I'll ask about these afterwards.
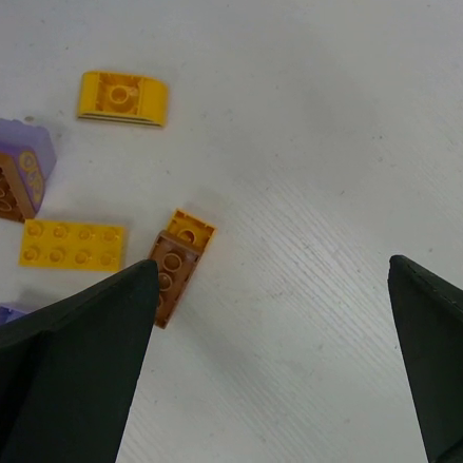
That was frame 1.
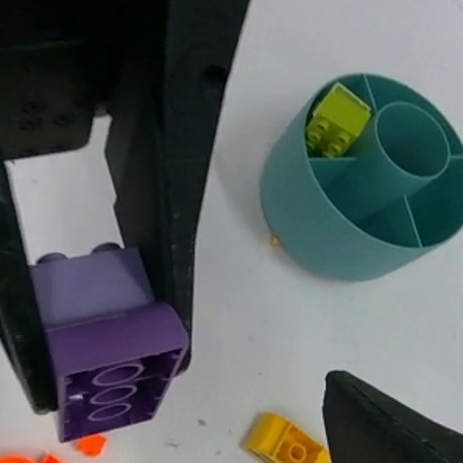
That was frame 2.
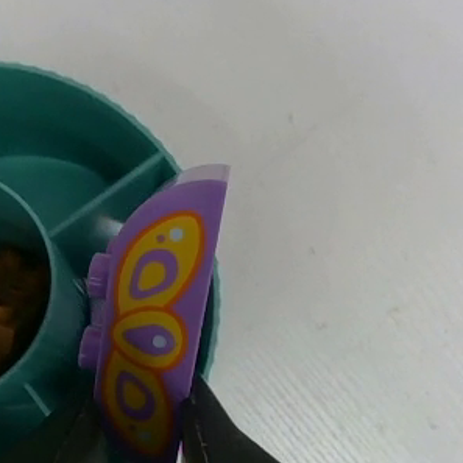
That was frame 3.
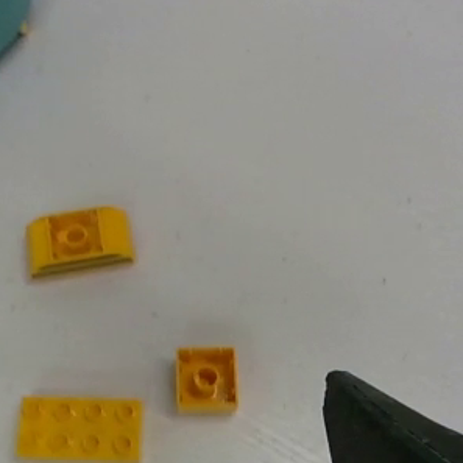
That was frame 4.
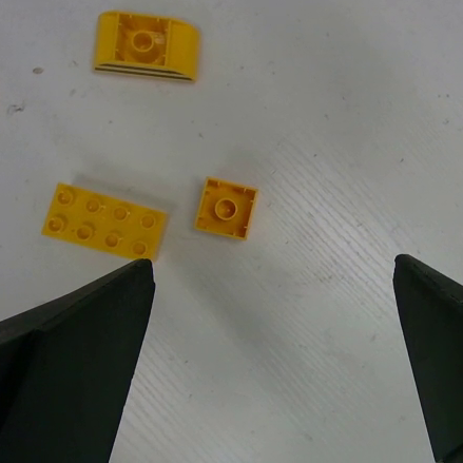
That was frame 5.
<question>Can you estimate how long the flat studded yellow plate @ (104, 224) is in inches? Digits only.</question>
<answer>2.6</answer>
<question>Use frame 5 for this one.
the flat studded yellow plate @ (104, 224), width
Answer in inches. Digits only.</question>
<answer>1.2</answer>
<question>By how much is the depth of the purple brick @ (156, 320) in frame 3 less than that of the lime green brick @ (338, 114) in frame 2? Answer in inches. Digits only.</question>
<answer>11.4</answer>
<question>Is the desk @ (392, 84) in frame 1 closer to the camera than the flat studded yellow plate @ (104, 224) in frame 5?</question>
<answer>No</answer>
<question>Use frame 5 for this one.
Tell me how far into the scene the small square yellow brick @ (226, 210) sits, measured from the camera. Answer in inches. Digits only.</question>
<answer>9.9</answer>
